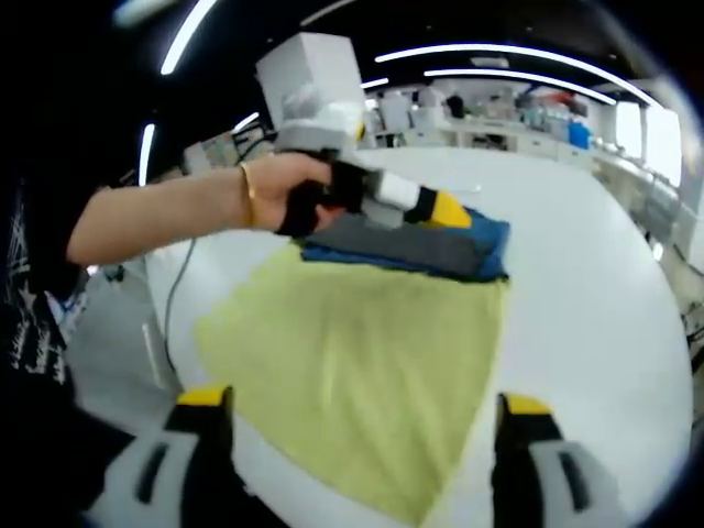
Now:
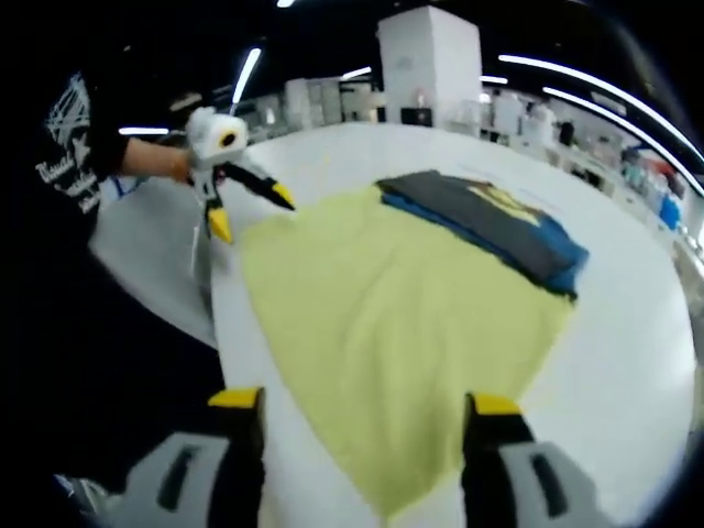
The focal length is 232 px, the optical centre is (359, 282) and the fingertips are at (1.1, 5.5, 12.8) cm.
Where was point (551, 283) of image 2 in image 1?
[479, 274]
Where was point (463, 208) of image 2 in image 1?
[378, 237]
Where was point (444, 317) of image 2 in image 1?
[393, 348]
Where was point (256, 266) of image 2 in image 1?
[217, 361]
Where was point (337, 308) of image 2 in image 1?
[301, 378]
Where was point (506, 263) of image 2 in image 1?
[432, 275]
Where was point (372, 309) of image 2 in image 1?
[330, 368]
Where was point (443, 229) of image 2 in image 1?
[365, 265]
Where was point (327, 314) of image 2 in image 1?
[295, 386]
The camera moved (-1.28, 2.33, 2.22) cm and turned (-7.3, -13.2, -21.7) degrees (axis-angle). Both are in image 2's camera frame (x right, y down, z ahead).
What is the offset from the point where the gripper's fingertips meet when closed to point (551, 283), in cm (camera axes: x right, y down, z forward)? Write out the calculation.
Match in image 1: (479, 274)
Lens distortion: too large to triangulate
Depth: about 17.7 cm
Right of the camera: about 19.6 cm
Down from the camera: about 0.0 cm
From the fingertips = (right, down, depth) - fingertips = (19.6, 0.0, 17.7) - (1.1, 5.5, 12.8) = (18.5, -5.5, 4.9) cm
Between the fingers? no
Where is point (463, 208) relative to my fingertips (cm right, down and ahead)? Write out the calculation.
Match in image 1: (378, 237)
Lens distortion: too large to triangulate
Depth: about 28.6 cm
Right of the camera: about 14.4 cm
Down from the camera: about -10.3 cm
From the fingertips = (right, down, depth) - fingertips = (14.4, -10.3, 28.6) - (1.1, 5.5, 12.8) = (13.3, -15.8, 15.8) cm
Between the fingers? no
